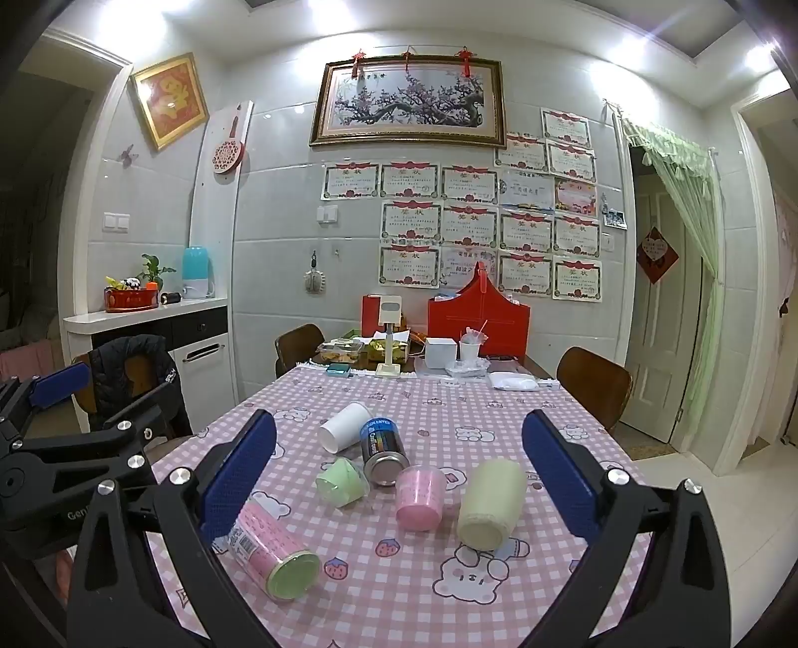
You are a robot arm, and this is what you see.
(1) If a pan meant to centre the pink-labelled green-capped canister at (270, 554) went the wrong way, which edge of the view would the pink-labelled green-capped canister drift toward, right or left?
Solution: left
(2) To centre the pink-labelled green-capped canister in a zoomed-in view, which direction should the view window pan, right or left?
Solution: left
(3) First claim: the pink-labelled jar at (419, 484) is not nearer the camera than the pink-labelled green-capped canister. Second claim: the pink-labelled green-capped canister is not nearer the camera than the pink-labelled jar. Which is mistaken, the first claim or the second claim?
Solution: the second claim
